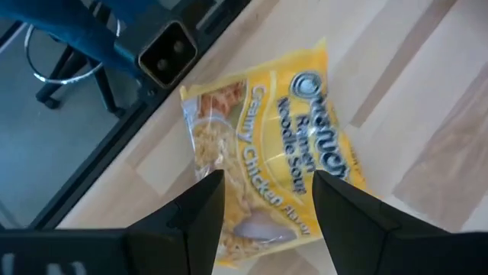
Ignoring sideways offset, the yellow noodle packet at x=268, y=137 is ahead of the fingertips along the gripper's axis by 0.05 m.
